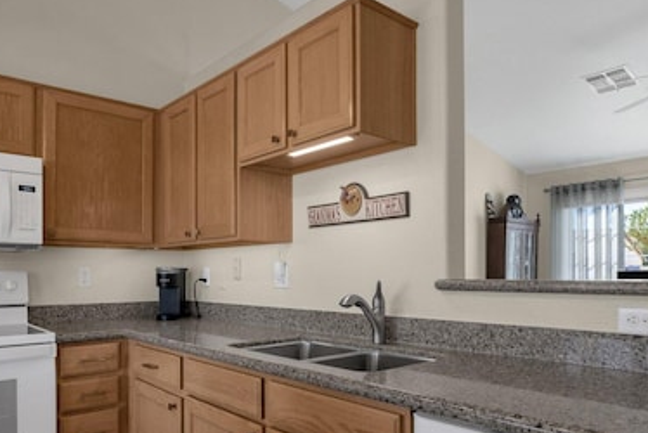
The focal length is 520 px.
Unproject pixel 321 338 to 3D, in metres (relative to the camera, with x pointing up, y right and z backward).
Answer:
(-0.53, -0.01, -2.18)

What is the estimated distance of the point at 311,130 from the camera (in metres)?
2.03

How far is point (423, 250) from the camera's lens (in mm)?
1969

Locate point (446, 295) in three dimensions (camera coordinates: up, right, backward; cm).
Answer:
(-29, 45, -186)

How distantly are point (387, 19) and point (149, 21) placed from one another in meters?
2.04

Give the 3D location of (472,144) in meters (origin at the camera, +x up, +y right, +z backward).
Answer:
(0.76, 1.62, -5.76)

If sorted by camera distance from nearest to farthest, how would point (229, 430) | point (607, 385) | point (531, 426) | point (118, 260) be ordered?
point (531, 426)
point (607, 385)
point (229, 430)
point (118, 260)

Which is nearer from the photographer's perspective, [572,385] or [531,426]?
[531,426]

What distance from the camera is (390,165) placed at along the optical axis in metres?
2.13

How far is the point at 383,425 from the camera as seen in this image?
4.00 feet

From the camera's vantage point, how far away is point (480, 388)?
3.88ft

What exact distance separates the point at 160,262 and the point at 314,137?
5.83 feet

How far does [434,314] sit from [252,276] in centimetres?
121

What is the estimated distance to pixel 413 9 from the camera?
6.91 ft

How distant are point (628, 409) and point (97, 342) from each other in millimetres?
2225

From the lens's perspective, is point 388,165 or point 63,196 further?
point 63,196

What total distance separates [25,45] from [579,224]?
19.1ft

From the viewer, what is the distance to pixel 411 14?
2109 mm

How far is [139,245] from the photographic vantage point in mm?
3024

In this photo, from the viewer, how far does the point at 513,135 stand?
5.63 m

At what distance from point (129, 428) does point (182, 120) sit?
1628 millimetres

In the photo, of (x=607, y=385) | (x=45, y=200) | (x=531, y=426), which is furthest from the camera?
(x=45, y=200)

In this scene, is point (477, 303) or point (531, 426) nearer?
point (531, 426)
